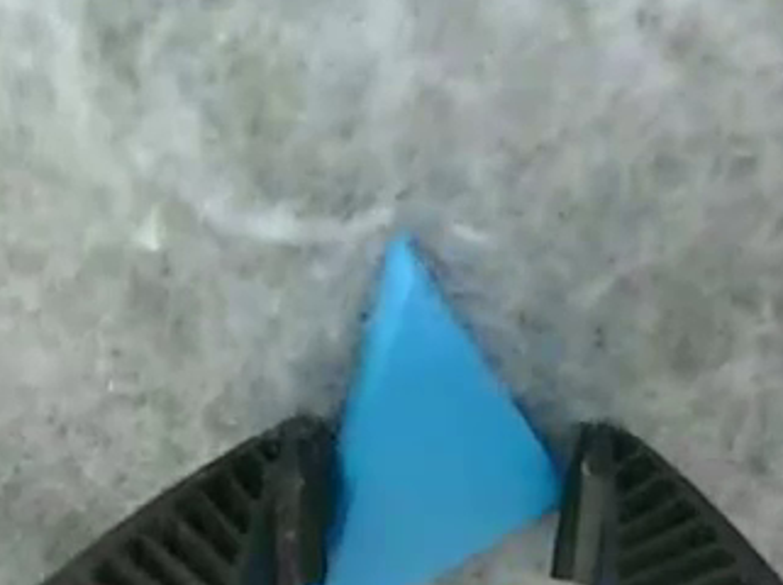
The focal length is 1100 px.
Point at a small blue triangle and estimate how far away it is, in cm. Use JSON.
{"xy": [423, 403], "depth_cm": 10.9}
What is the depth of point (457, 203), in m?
0.11
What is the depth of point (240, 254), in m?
0.11
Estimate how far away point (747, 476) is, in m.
0.12
